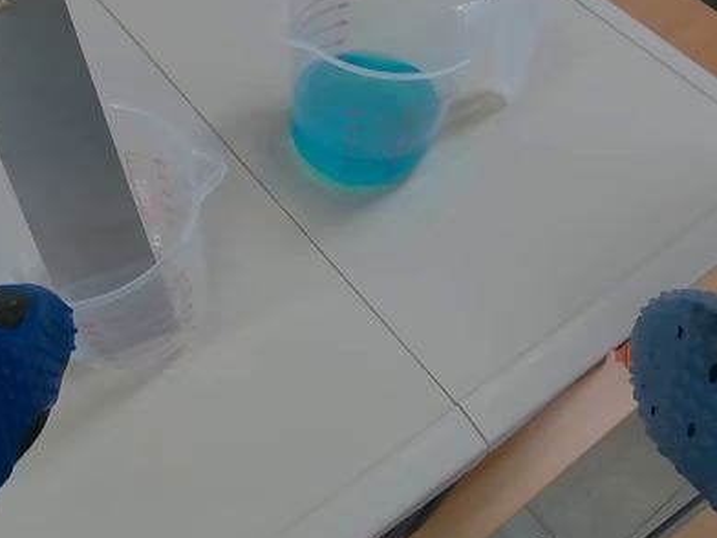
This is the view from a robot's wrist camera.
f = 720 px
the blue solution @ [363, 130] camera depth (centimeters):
34
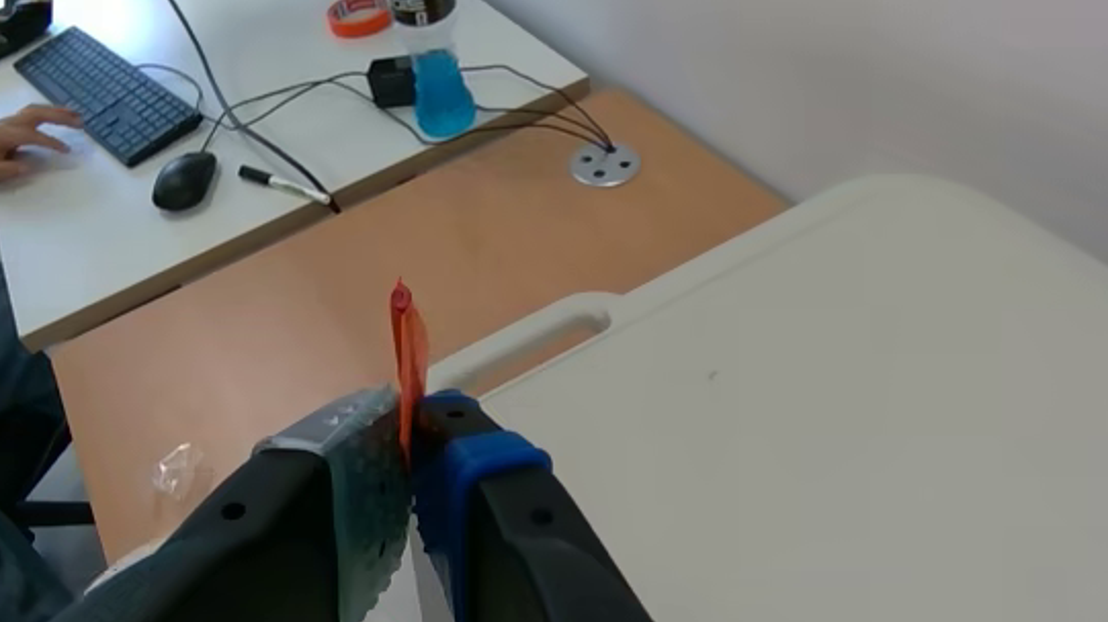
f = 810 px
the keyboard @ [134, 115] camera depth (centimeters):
102
